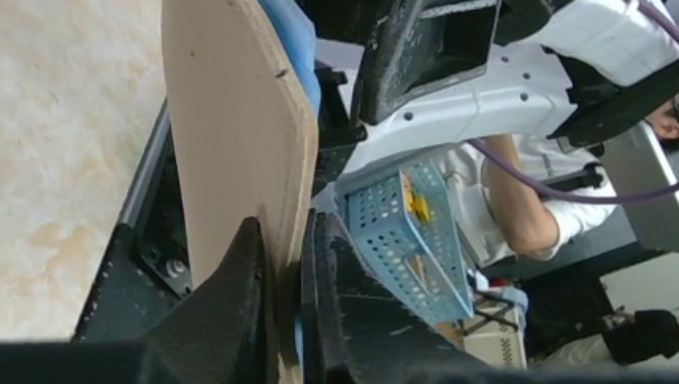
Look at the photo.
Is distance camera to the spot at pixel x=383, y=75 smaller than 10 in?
yes
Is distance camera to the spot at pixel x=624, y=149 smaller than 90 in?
yes
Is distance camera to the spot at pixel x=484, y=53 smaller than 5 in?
no
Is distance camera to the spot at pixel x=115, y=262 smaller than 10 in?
no
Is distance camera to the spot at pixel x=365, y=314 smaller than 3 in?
no
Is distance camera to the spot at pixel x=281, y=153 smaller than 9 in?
yes
